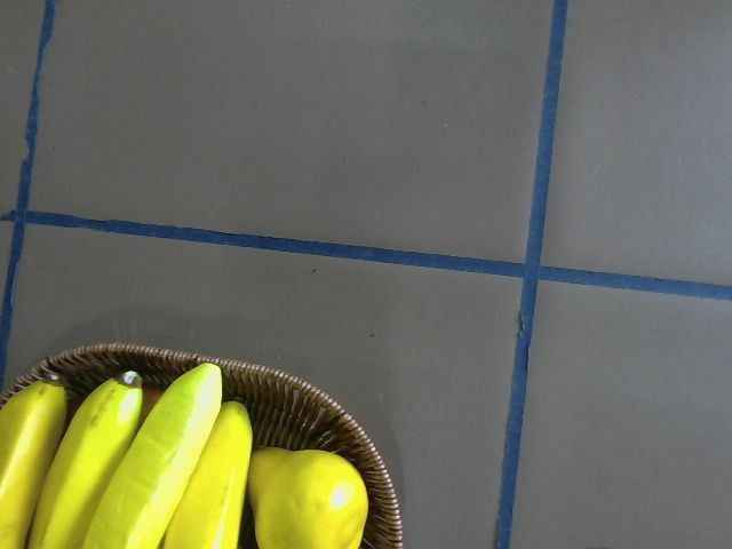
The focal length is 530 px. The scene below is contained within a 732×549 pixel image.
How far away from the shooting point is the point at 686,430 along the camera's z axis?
0.368m

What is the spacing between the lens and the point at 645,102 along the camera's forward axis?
0.378 metres

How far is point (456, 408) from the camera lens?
0.384m

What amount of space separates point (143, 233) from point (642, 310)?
1.230 feet

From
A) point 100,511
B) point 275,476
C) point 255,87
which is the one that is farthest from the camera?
point 255,87

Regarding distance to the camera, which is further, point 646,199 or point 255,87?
point 255,87

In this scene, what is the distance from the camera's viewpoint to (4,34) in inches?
16.96

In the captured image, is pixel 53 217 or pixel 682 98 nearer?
pixel 682 98

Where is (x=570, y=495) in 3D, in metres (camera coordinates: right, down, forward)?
(0.144, 0.158, 0.375)

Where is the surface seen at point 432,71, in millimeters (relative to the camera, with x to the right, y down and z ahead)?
(49, -150, 394)

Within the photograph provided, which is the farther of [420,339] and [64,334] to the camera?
[64,334]

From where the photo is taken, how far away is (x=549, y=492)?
376mm

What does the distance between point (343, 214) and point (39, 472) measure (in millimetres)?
258

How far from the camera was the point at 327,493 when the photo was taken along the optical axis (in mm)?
322

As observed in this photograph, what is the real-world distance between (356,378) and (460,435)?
86 millimetres

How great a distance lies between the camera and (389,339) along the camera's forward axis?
15.36 inches

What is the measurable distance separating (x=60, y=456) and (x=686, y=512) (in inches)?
16.25

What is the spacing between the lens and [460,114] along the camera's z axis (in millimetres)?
391

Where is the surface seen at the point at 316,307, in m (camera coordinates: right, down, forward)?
(-0.038, 0.026, 0.396)

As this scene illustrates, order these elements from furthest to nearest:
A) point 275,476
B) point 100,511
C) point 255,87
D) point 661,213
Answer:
point 255,87, point 661,213, point 275,476, point 100,511

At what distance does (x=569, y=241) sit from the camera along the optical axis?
14.95 inches

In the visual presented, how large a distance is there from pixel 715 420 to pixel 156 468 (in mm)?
369

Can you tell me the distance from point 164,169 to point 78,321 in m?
0.137
